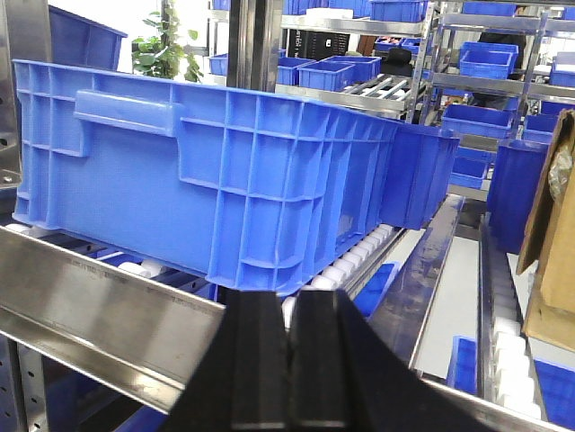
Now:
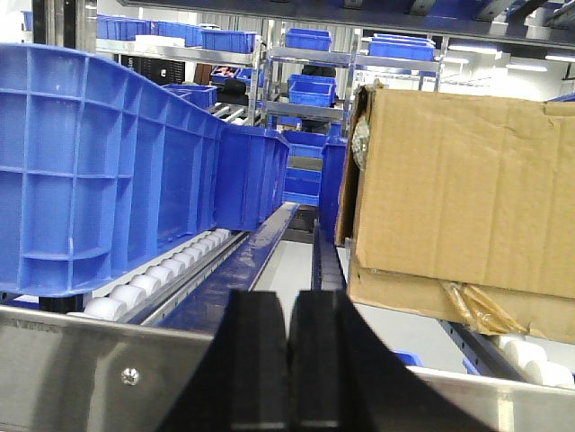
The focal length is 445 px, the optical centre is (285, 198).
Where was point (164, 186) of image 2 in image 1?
[344, 194]
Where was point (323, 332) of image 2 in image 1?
on the gripper
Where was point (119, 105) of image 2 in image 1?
[321, 136]
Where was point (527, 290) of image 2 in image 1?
out of view
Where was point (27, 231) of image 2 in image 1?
[245, 242]
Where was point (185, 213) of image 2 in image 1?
[357, 214]
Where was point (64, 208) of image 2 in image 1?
[273, 225]
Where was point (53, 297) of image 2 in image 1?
hidden
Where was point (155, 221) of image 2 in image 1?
[335, 229]
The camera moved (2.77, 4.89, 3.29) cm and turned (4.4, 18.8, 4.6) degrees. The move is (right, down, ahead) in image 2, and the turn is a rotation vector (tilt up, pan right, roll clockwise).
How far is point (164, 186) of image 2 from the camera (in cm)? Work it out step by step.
Match in image 1: (344, 194)
Lens distortion: small
Without the rotation = (344, 194) rotated by (-4.4, -18.8, -4.6) degrees = (197, 230)
Shift in y = 230 - 186 = 44 px
Pixels from centre = 230 - 198 = 32 px
Depth = (focal length * move down - pixels from centre * move ahead) / shift = (445 * 4.89 - 32 * 3.29) / 44 = (2176.05 - 105.28) / 44 = 2070.77 / 44 = 47.1 cm
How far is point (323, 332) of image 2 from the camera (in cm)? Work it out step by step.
Match in image 1: it moves with the camera, so can't triangulate
Depth ≈ 9.3 cm
